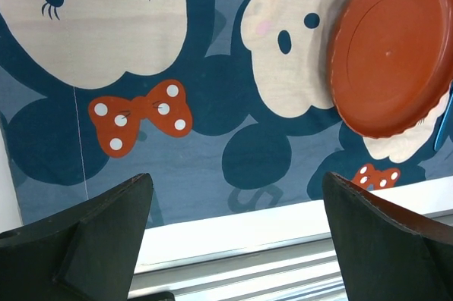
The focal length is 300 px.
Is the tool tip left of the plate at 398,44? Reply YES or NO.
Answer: YES
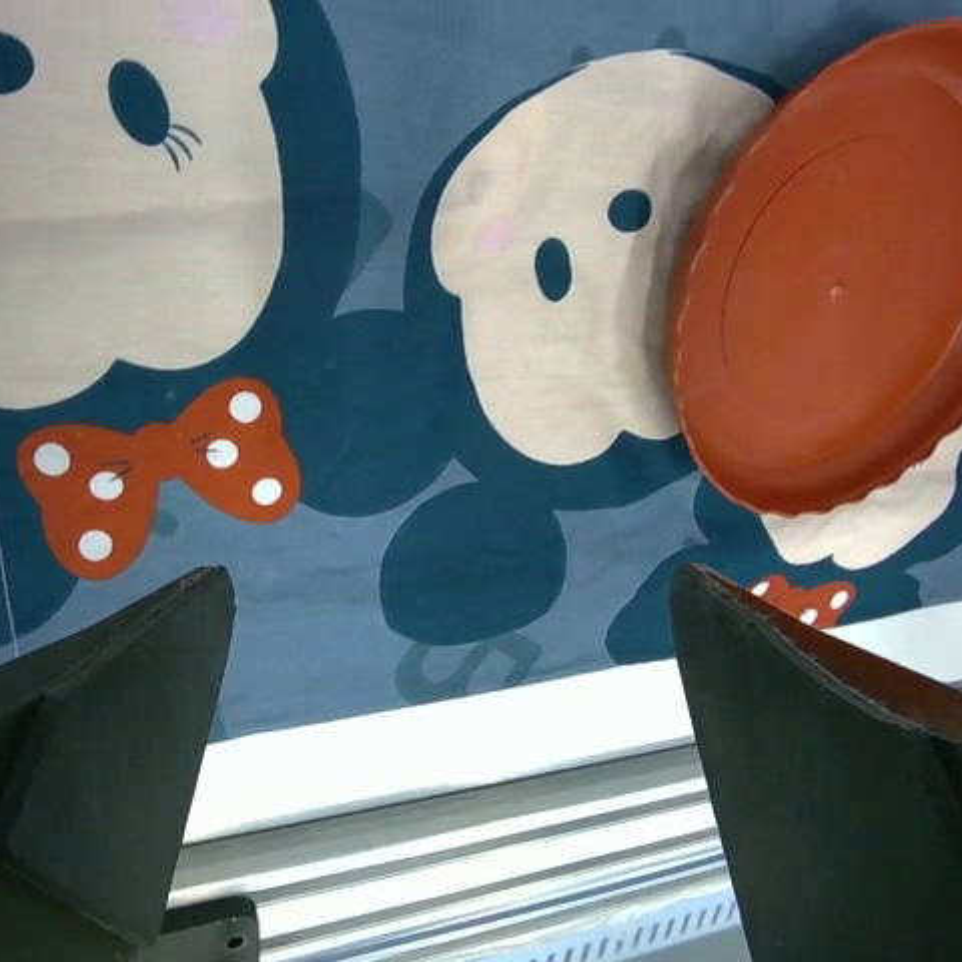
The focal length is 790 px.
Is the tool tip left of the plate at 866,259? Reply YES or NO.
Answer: YES
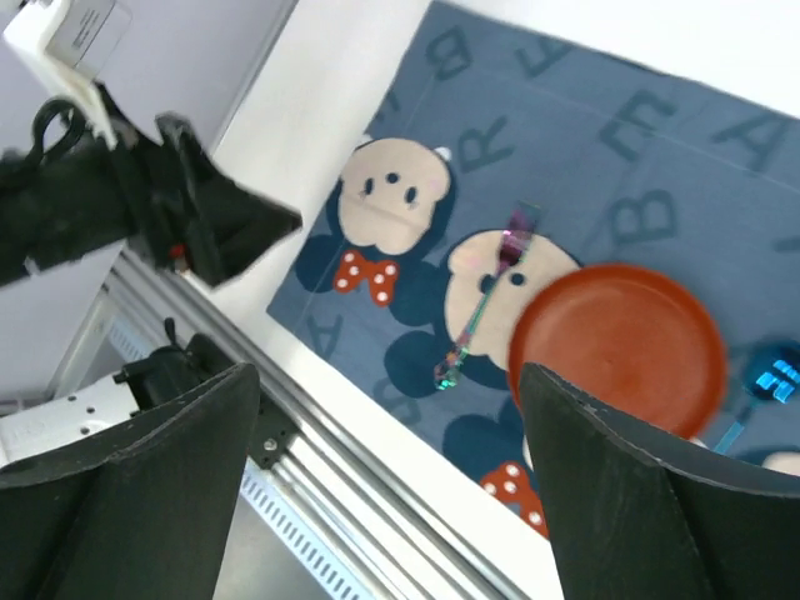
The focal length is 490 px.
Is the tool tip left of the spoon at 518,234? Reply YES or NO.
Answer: YES
